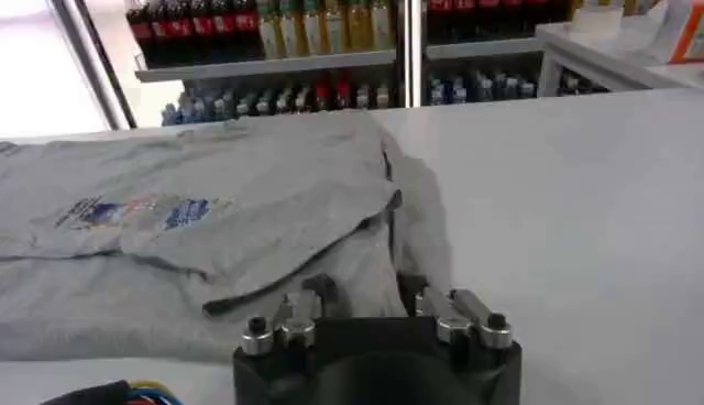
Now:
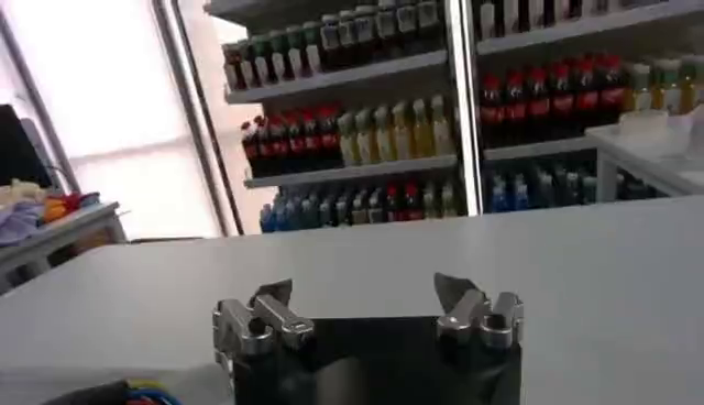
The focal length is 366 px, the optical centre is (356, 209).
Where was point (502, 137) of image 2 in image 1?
[447, 30]
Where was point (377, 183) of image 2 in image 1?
[304, 82]
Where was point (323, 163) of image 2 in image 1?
[239, 53]
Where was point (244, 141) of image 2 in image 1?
[130, 16]
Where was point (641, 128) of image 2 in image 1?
[596, 24]
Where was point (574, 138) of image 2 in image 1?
[520, 38]
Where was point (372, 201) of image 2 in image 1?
[299, 103]
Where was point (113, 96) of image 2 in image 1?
out of view
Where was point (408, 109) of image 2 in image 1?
out of view
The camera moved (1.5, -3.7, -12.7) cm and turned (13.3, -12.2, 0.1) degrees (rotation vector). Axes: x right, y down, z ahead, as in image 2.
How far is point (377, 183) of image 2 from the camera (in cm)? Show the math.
Same point in image 1: (304, 82)
Lens distortion: small
Corrected for the turn = (304, 82) rotated by (-13.3, 12.2, -0.1) degrees = (383, 172)
Shift in y = 172 − 183 = -11 px
Pixels from centre = 172 − 209 = -37 px
Depth = (focal length × move down − pixels from centre × move ahead) ÷ shift = (366 × (-3.7) − (-37) × (-12.7)) ÷ (-11) = (-1354.2 − 469.9) ÷ (-11) = -1824.1 ÷ (-11) = 165.8 cm
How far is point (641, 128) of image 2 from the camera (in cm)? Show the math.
Same point in image 1: (596, 24)
Lens distortion: small
Corrected for the turn = (596, 24) rotated by (-13.3, 12.2, -0.1) degrees = (696, 98)
Shift in x = 696 − 641 = 55 px
Pixels from centre = 696 − 356 = 340 px
Depth = (focal length × move right − pixels from centre × move ahead) ÷ shift = (366 × 1.5 − 340 × (-12.7)) ÷ 55 = (549 − (-4318)) ÷ 55 = 4867 ÷ 55 = 88.5 cm
